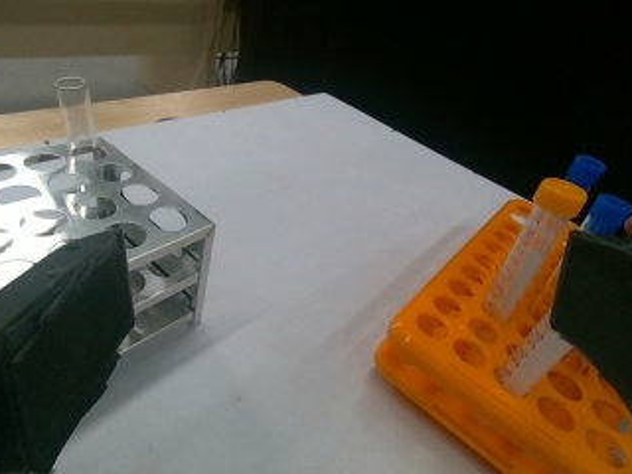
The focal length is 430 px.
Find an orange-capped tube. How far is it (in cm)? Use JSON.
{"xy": [559, 198], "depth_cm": 19.9}
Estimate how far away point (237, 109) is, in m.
0.516
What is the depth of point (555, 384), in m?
0.225
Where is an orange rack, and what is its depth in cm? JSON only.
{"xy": [559, 429], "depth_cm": 19.3}
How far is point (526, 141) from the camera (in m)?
1.031
